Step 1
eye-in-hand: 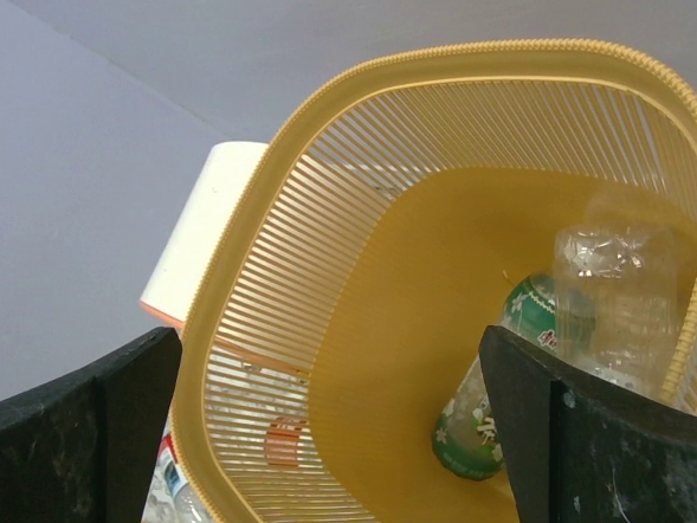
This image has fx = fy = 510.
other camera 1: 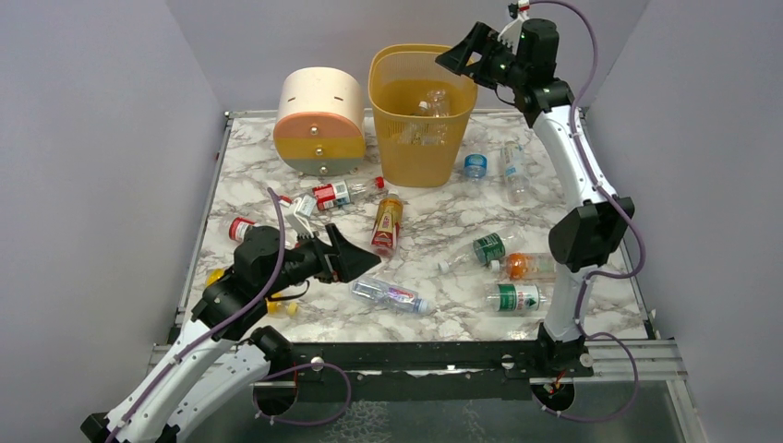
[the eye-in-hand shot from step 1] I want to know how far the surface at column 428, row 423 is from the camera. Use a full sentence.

In camera coordinates, the surface at column 428, row 423 has a depth of 0.441 m.

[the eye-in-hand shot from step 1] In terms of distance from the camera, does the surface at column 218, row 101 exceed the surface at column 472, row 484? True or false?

True

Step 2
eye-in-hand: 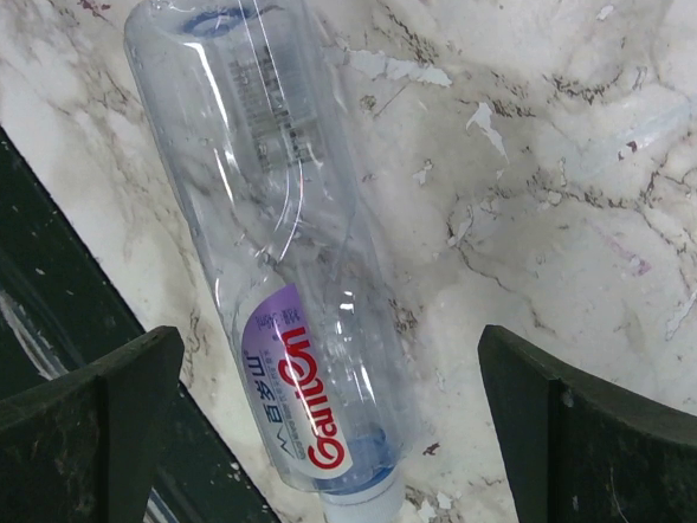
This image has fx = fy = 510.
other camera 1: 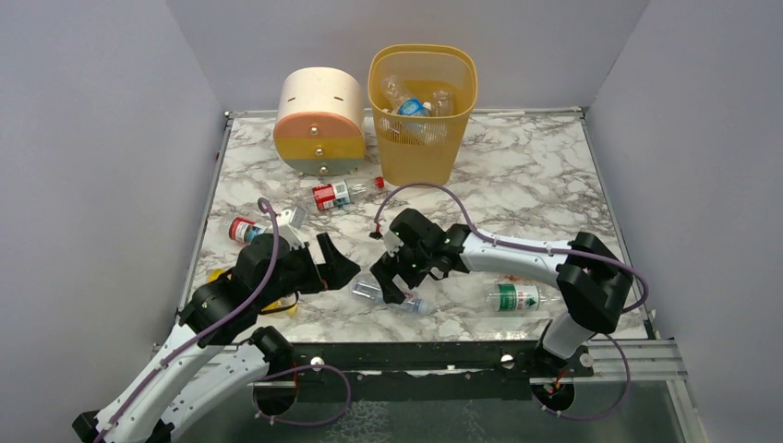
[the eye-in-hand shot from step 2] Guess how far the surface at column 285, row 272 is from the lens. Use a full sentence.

From where the picture was taken, the surface at column 285, row 272 is about 0.146 m away.

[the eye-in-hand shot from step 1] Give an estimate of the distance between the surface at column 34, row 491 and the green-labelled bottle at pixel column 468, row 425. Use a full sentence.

The distance of the surface at column 34, row 491 from the green-labelled bottle at pixel column 468, row 425 is about 0.361 m.

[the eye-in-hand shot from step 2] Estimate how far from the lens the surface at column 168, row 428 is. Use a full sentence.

The distance between the lens and the surface at column 168, row 428 is 0.257 m.

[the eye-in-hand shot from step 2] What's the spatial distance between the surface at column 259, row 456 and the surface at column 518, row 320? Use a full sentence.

Going straight from the surface at column 259, row 456 to the surface at column 518, row 320 covers 0.138 m.

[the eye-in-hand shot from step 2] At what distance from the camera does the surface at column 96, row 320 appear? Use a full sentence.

Along the camera's viewing axis, the surface at column 96, row 320 is 0.248 m out.

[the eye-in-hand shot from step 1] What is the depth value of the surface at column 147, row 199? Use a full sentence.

The surface at column 147, row 199 sits 0.777 m from the camera.

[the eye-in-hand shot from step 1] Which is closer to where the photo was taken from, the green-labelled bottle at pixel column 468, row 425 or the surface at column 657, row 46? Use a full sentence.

For the green-labelled bottle at pixel column 468, row 425 versus the surface at column 657, row 46, closer to the camera is the surface at column 657, row 46.

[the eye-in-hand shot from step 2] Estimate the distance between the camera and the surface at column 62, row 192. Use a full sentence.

The depth of the surface at column 62, row 192 is 0.230 m.

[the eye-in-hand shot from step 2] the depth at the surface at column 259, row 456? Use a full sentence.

The surface at column 259, row 456 has a depth from the camera of 0.240 m.

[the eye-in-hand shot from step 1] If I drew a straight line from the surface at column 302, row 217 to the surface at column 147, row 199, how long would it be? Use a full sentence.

The Euclidean distance from the surface at column 302, row 217 to the surface at column 147, row 199 measures 0.515 m.

